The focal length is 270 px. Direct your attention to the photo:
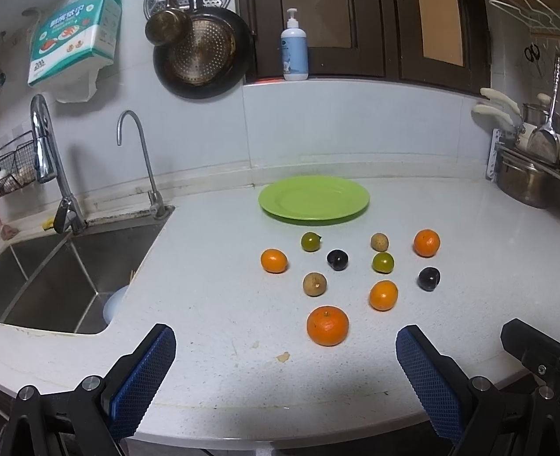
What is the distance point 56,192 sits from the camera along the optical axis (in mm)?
631

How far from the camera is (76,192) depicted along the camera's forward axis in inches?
25.29

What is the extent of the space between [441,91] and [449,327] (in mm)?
627

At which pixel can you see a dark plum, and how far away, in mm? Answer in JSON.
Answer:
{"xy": [428, 278], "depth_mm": 292}

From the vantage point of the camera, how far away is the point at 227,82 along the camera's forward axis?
1.745 ft

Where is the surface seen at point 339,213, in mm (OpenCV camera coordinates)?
(106, -26, 475)

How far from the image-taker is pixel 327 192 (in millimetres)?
580

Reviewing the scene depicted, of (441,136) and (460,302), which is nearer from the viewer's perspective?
(460,302)

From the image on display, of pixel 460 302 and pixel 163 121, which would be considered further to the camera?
pixel 163 121

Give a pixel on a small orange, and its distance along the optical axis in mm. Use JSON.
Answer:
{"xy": [383, 296], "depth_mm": 272}

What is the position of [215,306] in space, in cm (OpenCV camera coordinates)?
(-7.9, 9.4, 31.3)

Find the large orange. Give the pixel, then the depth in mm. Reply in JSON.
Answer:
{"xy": [327, 325], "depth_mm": 239}

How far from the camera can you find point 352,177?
2.184 feet

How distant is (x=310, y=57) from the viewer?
588 millimetres

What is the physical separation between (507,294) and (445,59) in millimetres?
693

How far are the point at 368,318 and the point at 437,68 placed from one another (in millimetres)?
737

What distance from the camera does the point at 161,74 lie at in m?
0.500

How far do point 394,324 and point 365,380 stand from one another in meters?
0.079

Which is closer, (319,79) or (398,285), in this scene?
(398,285)

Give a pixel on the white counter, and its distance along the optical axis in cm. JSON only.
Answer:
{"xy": [487, 259], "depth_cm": 33.8}

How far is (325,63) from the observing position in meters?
0.595
